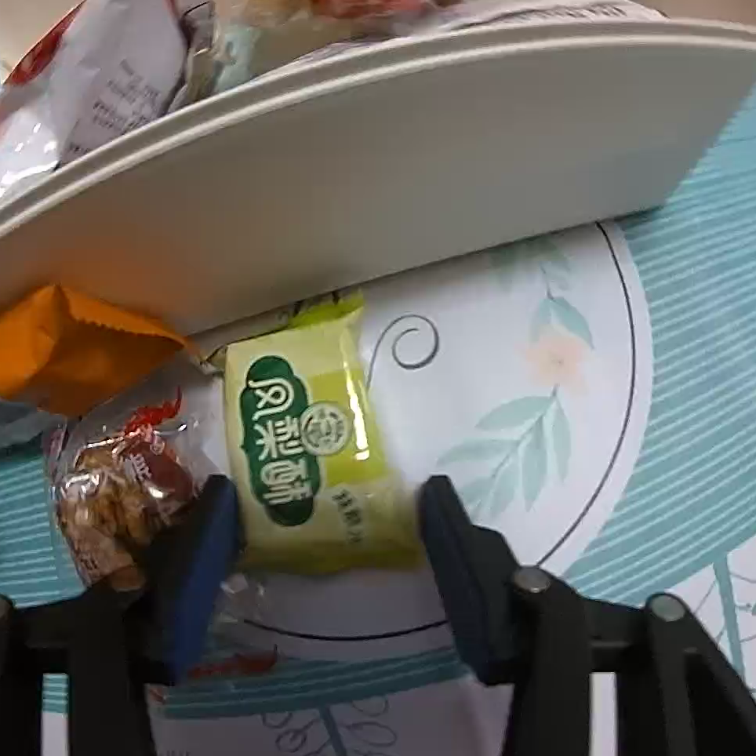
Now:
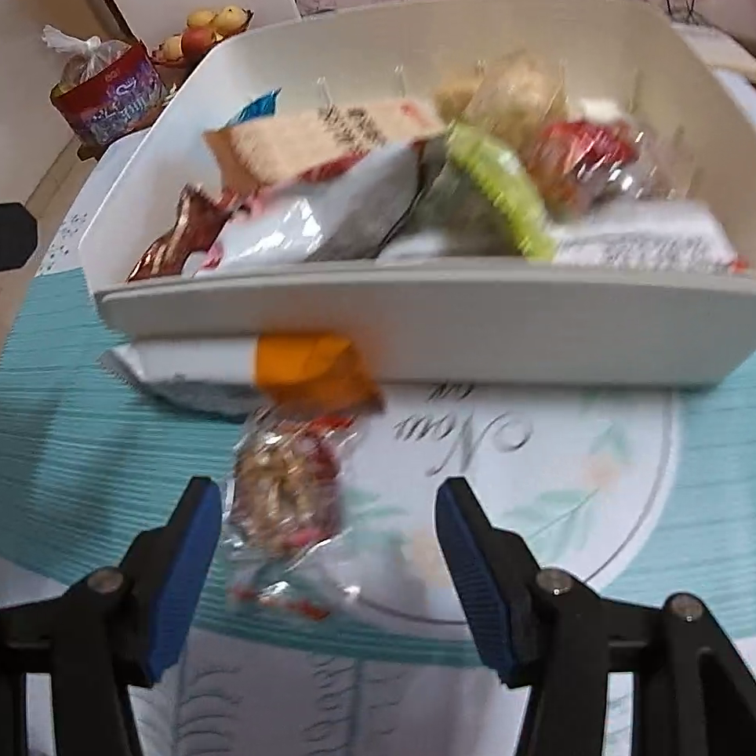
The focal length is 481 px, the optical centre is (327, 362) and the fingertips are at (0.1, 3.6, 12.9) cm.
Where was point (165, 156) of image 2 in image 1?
out of view
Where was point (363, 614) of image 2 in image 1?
[309, 651]
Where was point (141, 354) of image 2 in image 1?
out of view
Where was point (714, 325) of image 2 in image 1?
[664, 100]
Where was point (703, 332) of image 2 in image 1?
[650, 115]
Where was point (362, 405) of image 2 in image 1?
[180, 378]
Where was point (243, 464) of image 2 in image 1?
[62, 512]
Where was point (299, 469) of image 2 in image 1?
[141, 500]
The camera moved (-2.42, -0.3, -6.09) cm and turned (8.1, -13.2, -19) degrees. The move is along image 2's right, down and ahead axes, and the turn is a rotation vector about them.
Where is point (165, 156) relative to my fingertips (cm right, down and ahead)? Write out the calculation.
In image 1: out of view, so can't triangulate
Estimated depth: about 25.4 cm
Right of the camera: about -9.6 cm
Down from the camera: about -12.2 cm
From the fingertips = (right, down, depth) - fingertips = (-9.6, -12.2, 25.4) - (0.1, 3.6, 12.9) = (-9.7, -15.8, 12.5) cm
Is that point where the fingertips would close? no
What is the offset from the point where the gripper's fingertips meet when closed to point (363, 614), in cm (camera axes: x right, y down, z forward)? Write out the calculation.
In image 1: (309, 651)
Lens distortion: significant, but it mostly cancels in the depth
With the camera's turn undone = (309, 651) rotated by (-8.1, 13.2, 19) degrees = (308, 744)
Parallax in y = 744 - 614 = 130 px
Pixels from centre = 744 - 362 = 382 px
Depth = (focal length * move down - pixels from centre * move ahead) / parallax = (481 * (-0.3) - 382 * (-6.09)) / 130 = (-144.3 - (-2326.38)) / 130 = 2182.08 / 130 = 16.8 cm
Right of the camera: about 1.4 cm
Down from the camera: about 9.8 cm
From the fingertips = (right, down, depth) - fingertips = (1.4, 9.8, 16.8) - (0.1, 3.6, 12.9) = (1.3, 6.2, 3.9) cm
Is that point where the fingertips would close? no
